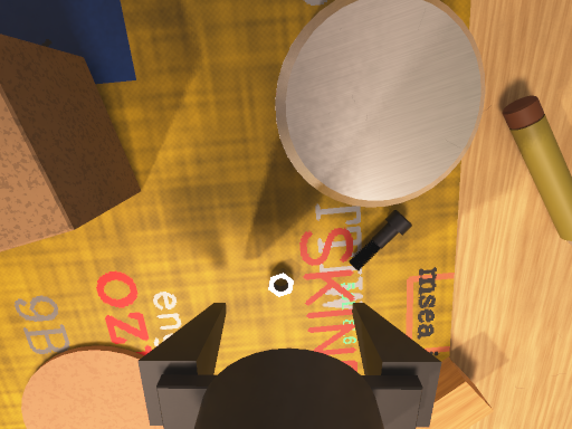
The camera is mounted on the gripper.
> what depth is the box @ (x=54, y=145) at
12.0 cm
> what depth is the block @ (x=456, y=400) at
19.5 cm
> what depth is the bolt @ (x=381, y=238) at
17.6 cm
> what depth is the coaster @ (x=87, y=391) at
20.8 cm
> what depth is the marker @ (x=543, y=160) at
16.4 cm
